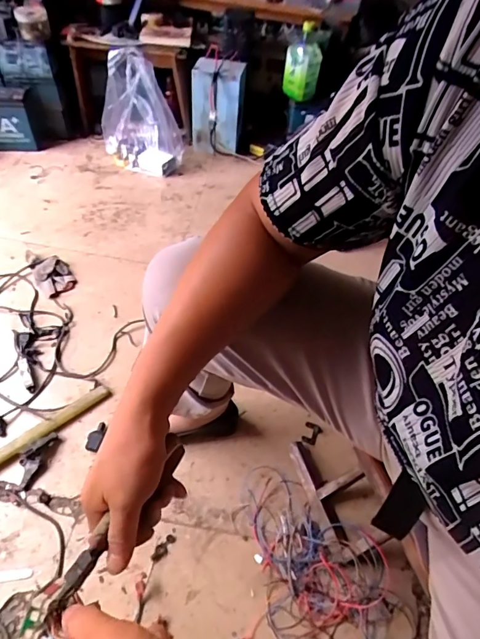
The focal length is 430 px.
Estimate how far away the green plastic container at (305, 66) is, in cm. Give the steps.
Endpoints: (312, 21), (295, 102)
Real size ≈ 26.4 cm
Size in the image = √((312 − 295)² + (102 − 21)²) = 83 px
Depth = focal length × real size / size in the image = 430 × 26.4 / 83 = 136.8 cm
